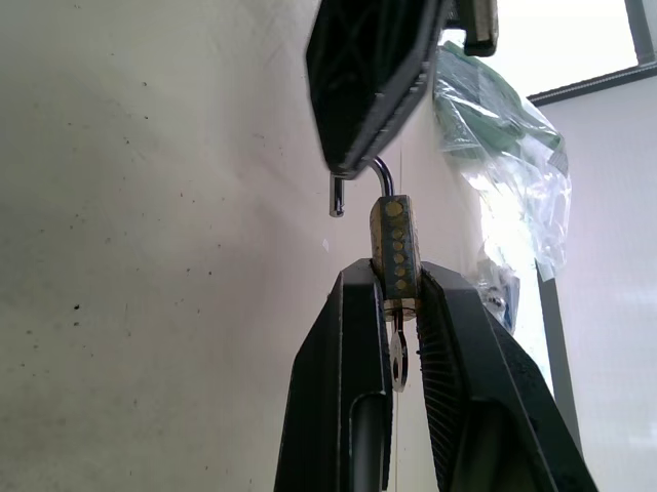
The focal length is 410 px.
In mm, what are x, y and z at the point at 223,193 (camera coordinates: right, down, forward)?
(-36, -19, 147)

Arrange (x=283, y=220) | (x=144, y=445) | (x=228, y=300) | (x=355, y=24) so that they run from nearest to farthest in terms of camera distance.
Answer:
1. (x=355, y=24)
2. (x=144, y=445)
3. (x=228, y=300)
4. (x=283, y=220)

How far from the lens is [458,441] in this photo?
0.060 meters

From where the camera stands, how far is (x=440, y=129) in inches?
19.11

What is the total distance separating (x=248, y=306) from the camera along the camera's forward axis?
14.7 cm

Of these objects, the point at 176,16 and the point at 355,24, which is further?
the point at 176,16

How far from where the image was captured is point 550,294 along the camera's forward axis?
0.720m

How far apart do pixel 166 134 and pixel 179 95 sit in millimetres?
17

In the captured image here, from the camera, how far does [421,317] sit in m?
0.088

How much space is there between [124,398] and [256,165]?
0.102 meters

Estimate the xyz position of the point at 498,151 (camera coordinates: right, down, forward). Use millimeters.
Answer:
(213, -116, 491)

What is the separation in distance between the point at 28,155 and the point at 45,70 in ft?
0.076

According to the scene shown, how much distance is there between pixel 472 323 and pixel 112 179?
96 millimetres

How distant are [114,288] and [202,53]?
0.096m

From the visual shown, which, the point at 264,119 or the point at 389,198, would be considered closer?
the point at 389,198

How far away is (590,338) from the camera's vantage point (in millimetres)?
700

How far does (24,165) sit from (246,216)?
77 mm

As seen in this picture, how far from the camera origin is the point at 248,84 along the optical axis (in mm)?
174

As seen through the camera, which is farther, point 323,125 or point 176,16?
point 176,16

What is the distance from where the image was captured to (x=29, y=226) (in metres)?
0.087

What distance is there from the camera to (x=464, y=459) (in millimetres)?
61

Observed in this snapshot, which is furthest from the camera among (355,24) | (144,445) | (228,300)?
(228,300)

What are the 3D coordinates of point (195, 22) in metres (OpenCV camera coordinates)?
(-0.048, -0.084, 0.150)
